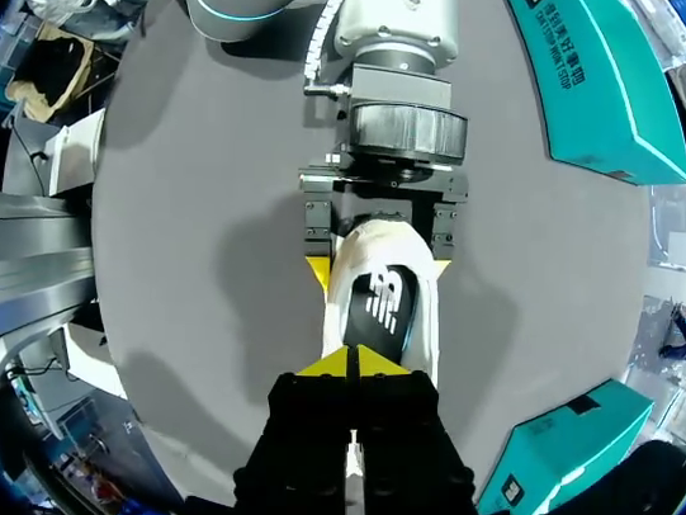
The distance from the camera to the dark insole located at <379, 307> is 0.227 metres.
Of the spot at <160, 324> and the shoe located at <414, 340>, the more remote from the camera is the spot at <160, 324>.
In this image, the depth of the spot at <473, 346> is roughly 0.276 metres.
